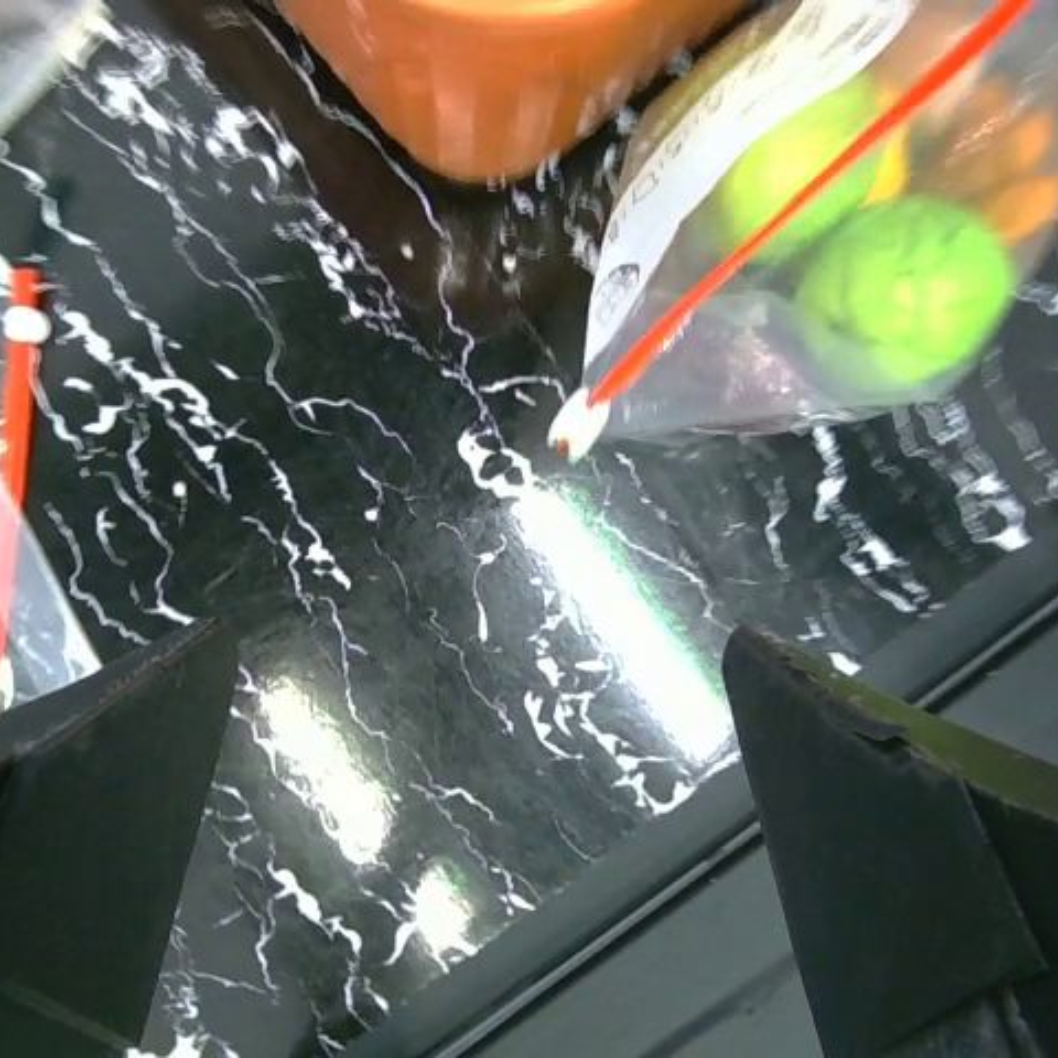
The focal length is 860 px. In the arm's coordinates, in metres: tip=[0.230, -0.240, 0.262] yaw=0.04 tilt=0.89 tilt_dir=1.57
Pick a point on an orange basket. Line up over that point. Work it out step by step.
Orange basket: at (483, 87)
Where the gripper would land: (455, 590)
Error right in the image: about 0.005 m
Error up in the image: about 0.180 m
Image right, in the arm's axes = (cos(yaw), sin(yaw)) = (cos(0.04), sin(0.04)) = (0.999, 0.040)
Image up, in the arm's axes = (-sin(yaw), cos(yaw)) = (-0.040, 0.999)
Move = error right * image right + error up * image up = 0.005 * (0.999, 0.040) + 0.180 * (-0.040, 0.999) = (-0.002, 0.180) m
Goal = tip + move = (0.230, -0.240) + (-0.002, 0.180) = (0.228, -0.060) m
Distance to move = sqrt((-0.002)^2 + 0.180^2) = 0.180 m
Lined up already (within 0.02 m)? 0.180 >= 0.02, so no
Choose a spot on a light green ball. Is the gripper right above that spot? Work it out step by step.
Light green ball: at (911, 276)
Where the gripper would land: (455, 590)
Error right in the image: about 0.152 m
Error up in the image: about 0.112 m
Image right, in the arm's axes = (cos(yaw), sin(yaw)) = (cos(0.04), sin(0.04)) = (0.999, 0.040)
Image up, in the arm's axes = (-sin(yaw), cos(yaw)) = (-0.040, 0.999)
Move = error right * image right + error up * image up = 0.152 * (0.999, 0.040) + 0.112 * (-0.040, 0.999) = (0.147, 0.118) m
Goal = tip + move = (0.230, -0.240) + (0.147, 0.118) = (0.377, -0.122) m
Distance to move = sqrt(0.147^2 + 0.118^2) = 0.189 m
Lined up (within 0.02 m)? 0.189 >= 0.02, so no
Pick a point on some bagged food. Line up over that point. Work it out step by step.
Bagged food: at (843, 197)
Where the gripper would land: (455, 590)
Error right in the image: about 0.132 m
Error up in the image: about 0.143 m
Image right, in the arm's axes = (cos(yaw), sin(yaw)) = (cos(0.04), sin(0.04)) = (0.999, 0.040)
Image up, in the arm's axes = (-sin(yaw), cos(yaw)) = (-0.040, 0.999)
Move = error right * image right + error up * image up = 0.132 * (0.999, 0.040) + 0.143 * (-0.040, 0.999) = (0.126, 0.148) m
Goal = tip + move = (0.230, -0.240) + (0.126, 0.148) = (0.356, -0.092) m
Distance to move = sqrt(0.126^2 + 0.148^2) = 0.194 m
Lined up already (within 0.02 m)? 0.194 >= 0.02, so no
